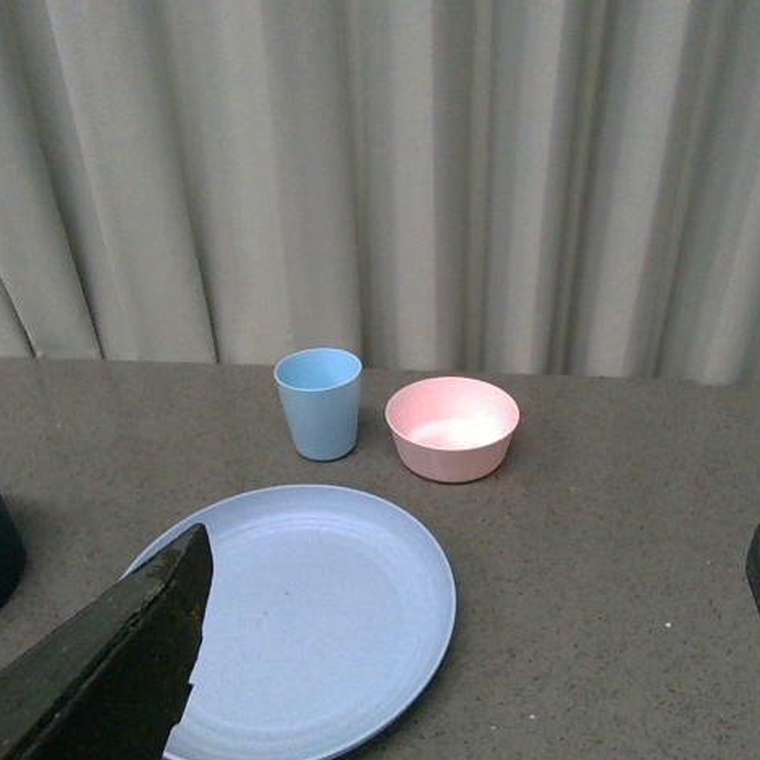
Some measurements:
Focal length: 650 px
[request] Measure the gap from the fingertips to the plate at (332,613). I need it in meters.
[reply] 0.360 m
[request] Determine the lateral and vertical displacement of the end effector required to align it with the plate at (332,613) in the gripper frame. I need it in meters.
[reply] 0.063 m left, 0.274 m down
